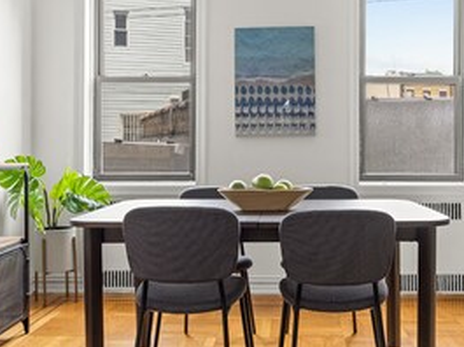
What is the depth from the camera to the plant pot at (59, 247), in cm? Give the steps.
Edges: (61, 227), (61, 273)
True size parallel to the image plane ~ 33.2 cm
Apparent size = 273 - 227 = 46 px
Focal length ~ 660 px
Depth = focal length * true size / apparent size = 660 * 33.2 / 46 = 476.3 cm
